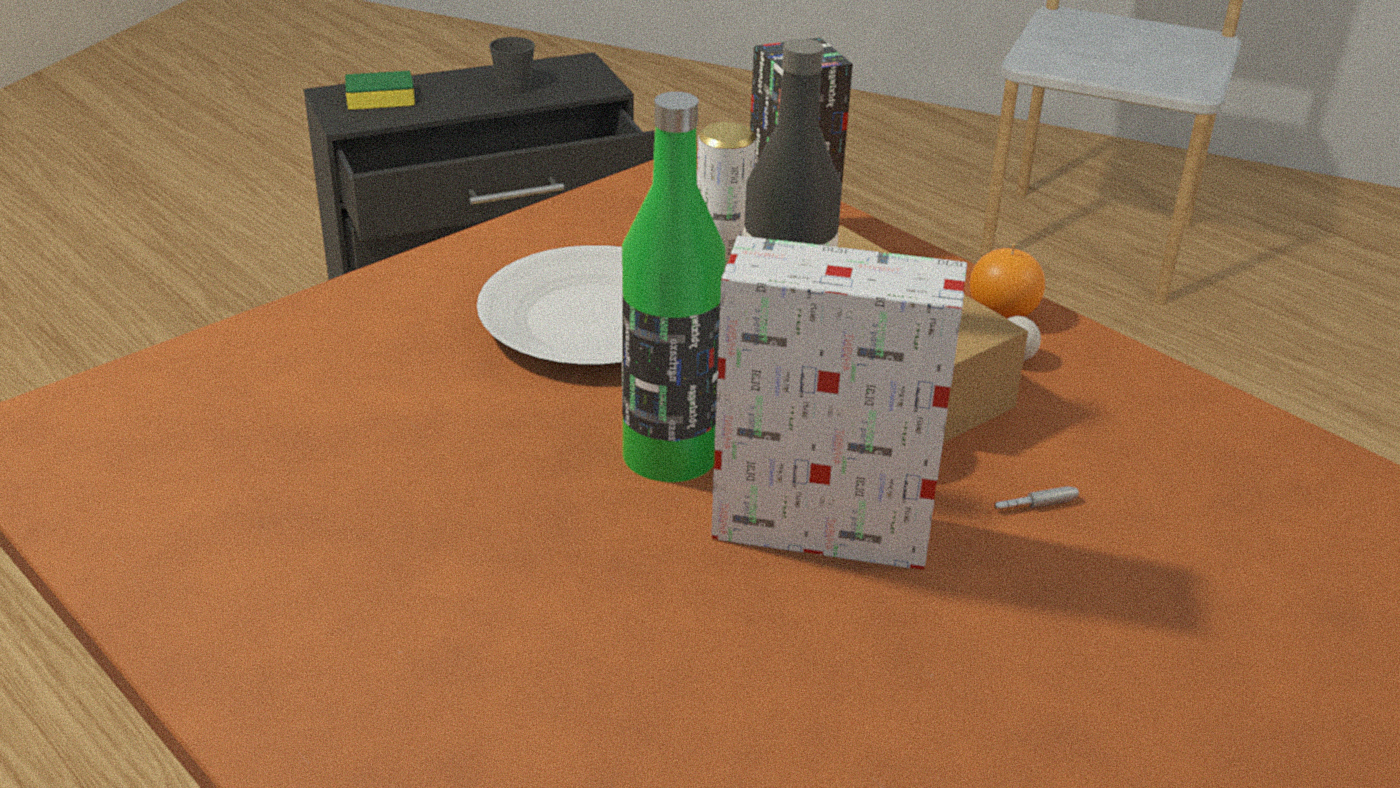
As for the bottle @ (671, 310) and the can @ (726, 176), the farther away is the can.
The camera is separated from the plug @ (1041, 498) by 1140 mm.
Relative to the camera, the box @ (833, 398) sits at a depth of 1015 mm.
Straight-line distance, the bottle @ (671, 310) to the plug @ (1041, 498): 321 mm.
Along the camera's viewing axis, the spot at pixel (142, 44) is 4219 mm out.
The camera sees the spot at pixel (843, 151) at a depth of 1420 mm.
